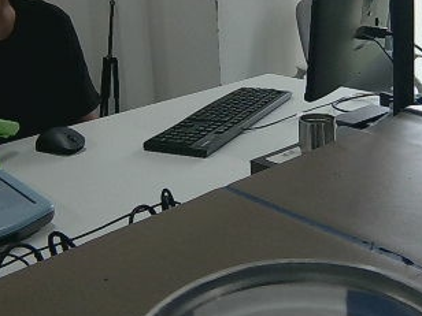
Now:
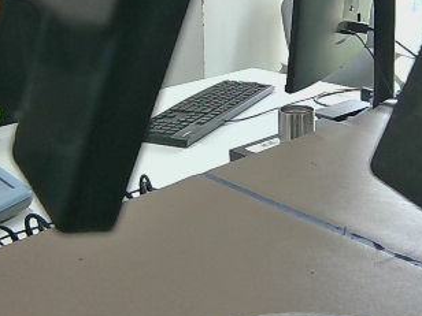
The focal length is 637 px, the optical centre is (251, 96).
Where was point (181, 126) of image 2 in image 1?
[200, 136]
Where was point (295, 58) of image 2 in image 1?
[314, 66]
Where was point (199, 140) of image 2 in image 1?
[218, 150]
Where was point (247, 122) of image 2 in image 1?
[266, 130]
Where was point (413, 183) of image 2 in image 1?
moved
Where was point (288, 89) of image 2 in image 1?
[307, 98]
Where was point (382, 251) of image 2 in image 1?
[412, 266]
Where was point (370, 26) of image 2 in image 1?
[388, 31]
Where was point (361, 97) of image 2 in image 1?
[380, 102]
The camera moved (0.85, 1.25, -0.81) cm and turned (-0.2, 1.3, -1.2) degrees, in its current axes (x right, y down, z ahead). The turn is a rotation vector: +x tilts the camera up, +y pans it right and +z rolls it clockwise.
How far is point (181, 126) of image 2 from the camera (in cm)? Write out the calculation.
Same point in image 1: (200, 136)
Lens distortion: small
Corrected for the turn = (200, 136) rotated by (0.2, -1.3, 1.2) degrees = (185, 133)
Shift in y = 133 - 126 = 7 px, too small to triangulate
Depth ≈ 124.2 cm
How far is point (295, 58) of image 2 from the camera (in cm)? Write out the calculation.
Same point in image 1: (314, 66)
Lens distortion: small
Corrected for the turn = (314, 66) rotated by (0.2, -1.3, 1.2) degrees = (300, 65)
Shift in y = 65 - 58 = 7 px, too small to triangulate
Depth ≈ 100.9 cm
